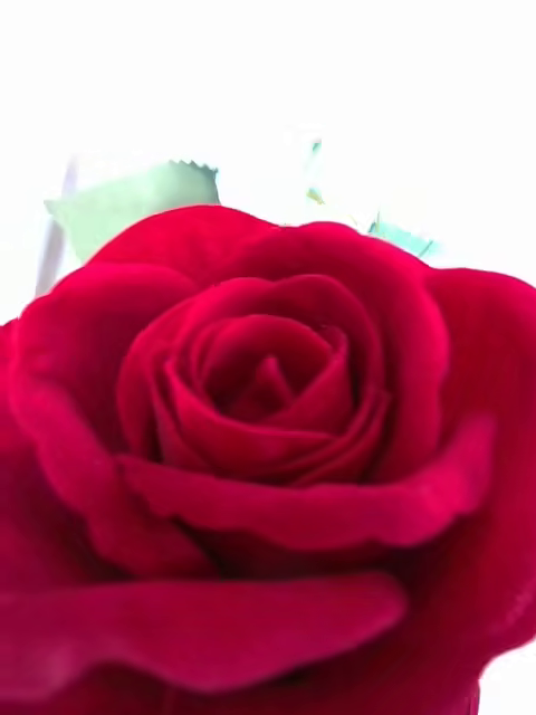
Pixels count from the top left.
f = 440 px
What's the z-distance of the surface at (111, 162) from the camera?
A. 8.2 in
B. 13.2 in
Answer: A
